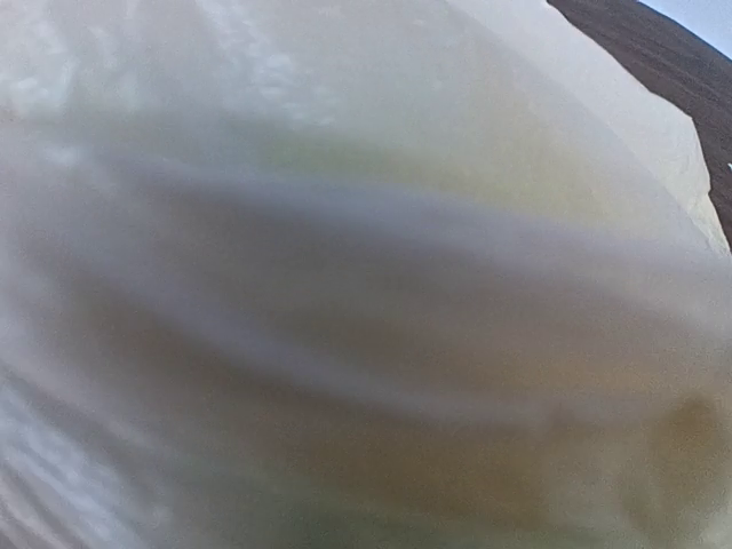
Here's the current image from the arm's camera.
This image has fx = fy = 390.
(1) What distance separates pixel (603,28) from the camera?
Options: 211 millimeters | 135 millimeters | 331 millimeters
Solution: 211 millimeters
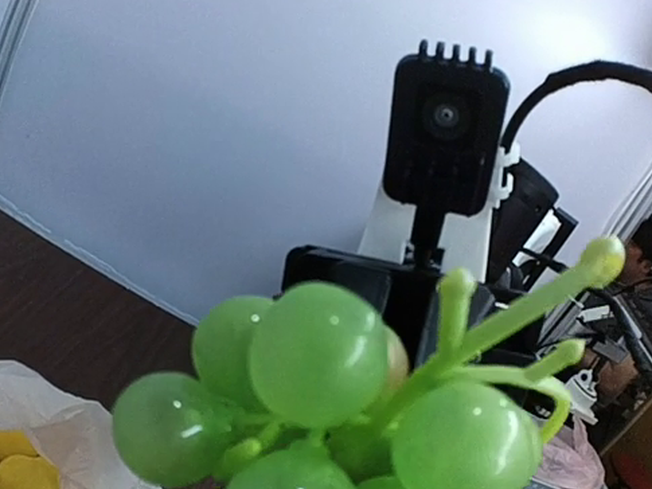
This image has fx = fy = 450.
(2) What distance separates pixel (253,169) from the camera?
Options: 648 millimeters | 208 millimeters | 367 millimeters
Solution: 648 millimeters
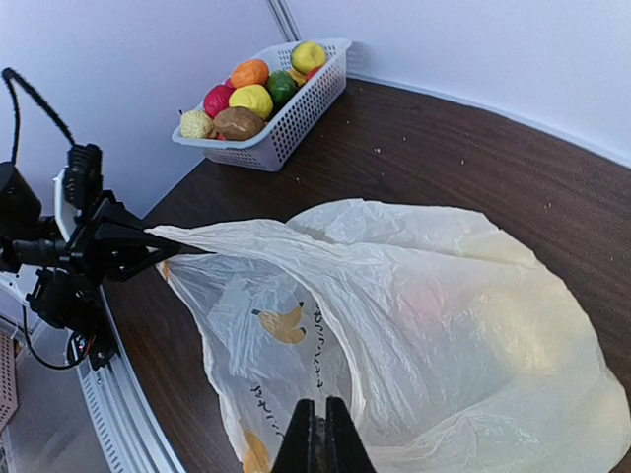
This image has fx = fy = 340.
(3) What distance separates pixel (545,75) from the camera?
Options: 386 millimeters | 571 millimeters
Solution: 386 millimeters
